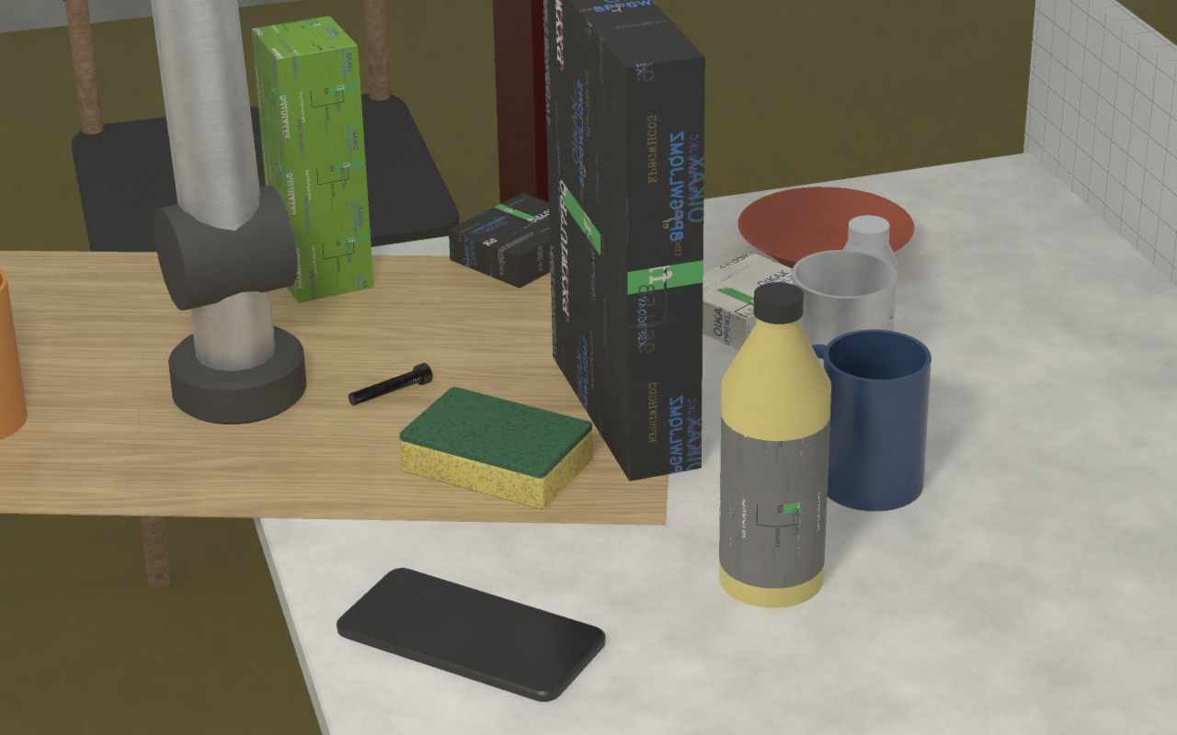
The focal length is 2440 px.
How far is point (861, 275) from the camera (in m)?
1.77
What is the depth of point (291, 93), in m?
1.83
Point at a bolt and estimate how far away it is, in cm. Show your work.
Location: (393, 384)
Endpoints: (348, 398), (431, 371)
Span in the image = √((431 - 348)² + (398 - 371)²) = 87 px
Physical span ≈ 6.7 cm
Depth = focal length · physical span / span in the image = 2440 · 6.7 / 87 = 187.9 cm
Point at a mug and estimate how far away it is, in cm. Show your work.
Location: (876, 418)
Endpoints: (869, 330), (887, 510)
Span in the image = √((887 - 869)² + (510 - 330)²) = 181 px
Physical span ≈ 12.3 cm
Depth = focal length · physical span / span in the image = 2440 · 12.3 / 181 = 165.8 cm
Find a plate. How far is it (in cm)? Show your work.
Location: (816, 220)
Endpoints: (743, 236), (904, 210)
Span in the image = √((904 - 743)² + (236 - 210)²) = 163 px
Physical span ≈ 13.8 cm
Depth = focal length · physical span / span in the image = 2440 · 13.8 / 163 = 206.6 cm
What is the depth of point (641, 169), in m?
1.56
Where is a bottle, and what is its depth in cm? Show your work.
Location: (774, 458)
Endpoints: (721, 443), (829, 446)
Span in the image = √((829 - 721)² + (446 - 443)²) = 108 px
Physical span ≈ 6.6 cm
Depth = focal length · physical span / span in the image = 2440 · 6.6 / 108 = 149.1 cm
